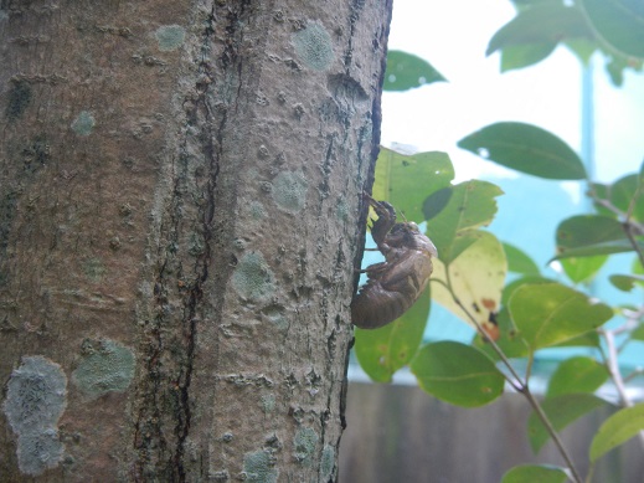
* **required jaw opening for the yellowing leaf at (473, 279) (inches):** 1
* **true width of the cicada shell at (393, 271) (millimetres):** 16
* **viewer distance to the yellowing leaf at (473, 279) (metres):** 0.30
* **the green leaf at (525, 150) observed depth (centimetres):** 30
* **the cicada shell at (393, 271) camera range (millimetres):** 253
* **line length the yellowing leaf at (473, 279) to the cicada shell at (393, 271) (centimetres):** 5
